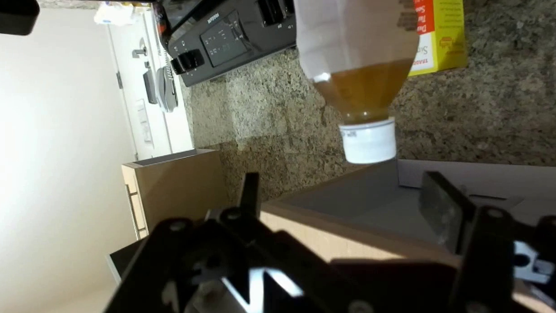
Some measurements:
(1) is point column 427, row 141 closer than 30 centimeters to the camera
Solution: no
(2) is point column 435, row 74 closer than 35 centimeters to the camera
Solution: no
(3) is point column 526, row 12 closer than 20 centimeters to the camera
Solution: no
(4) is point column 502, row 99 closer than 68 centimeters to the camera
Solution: yes
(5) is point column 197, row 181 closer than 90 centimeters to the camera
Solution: no
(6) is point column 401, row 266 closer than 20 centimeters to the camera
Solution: yes
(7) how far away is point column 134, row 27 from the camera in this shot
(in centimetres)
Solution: 183.5 centimeters
